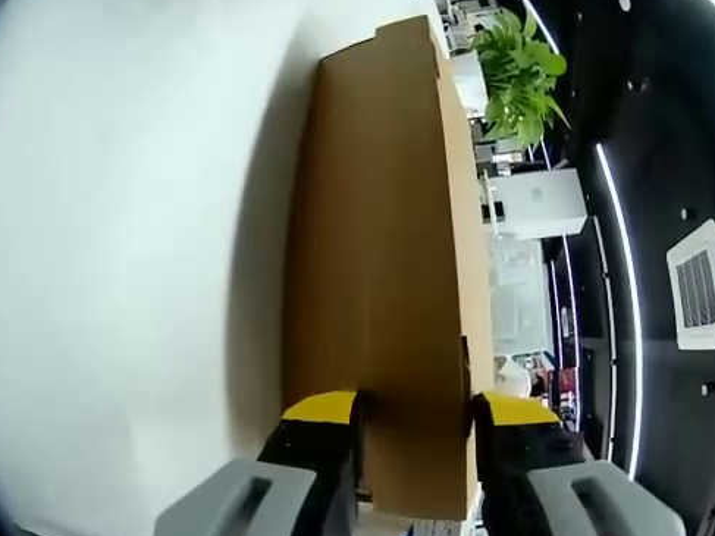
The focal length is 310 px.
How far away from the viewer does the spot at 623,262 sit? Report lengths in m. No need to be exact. 3.4 meters
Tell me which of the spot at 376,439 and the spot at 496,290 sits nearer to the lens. the spot at 376,439
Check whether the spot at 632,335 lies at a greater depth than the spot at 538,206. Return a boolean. false
